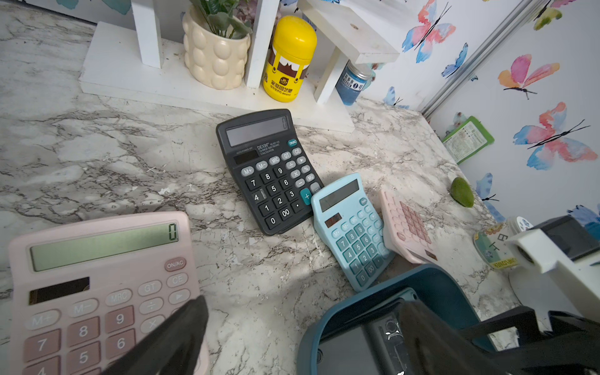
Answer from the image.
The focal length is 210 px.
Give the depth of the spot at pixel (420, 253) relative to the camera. 32.7 cm
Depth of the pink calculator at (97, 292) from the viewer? 17.6 cm
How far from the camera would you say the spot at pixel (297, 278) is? 27.1 cm
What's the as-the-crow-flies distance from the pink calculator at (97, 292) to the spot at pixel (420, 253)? 38.6 cm
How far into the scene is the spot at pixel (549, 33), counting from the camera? 53.2 cm
